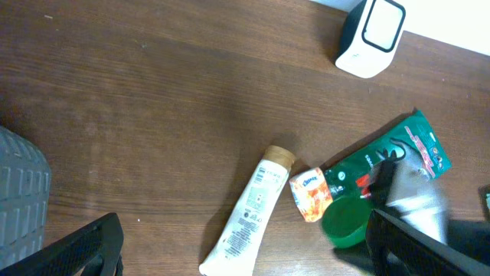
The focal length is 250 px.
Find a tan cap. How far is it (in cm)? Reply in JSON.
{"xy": [278, 154], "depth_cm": 37.2}
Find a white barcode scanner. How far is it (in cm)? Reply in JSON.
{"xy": [373, 24], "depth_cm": 43.0}
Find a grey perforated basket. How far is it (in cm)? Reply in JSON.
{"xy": [24, 168], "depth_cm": 22.2}
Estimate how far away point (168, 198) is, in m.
0.36
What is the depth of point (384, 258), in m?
0.08
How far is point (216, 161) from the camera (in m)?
0.39
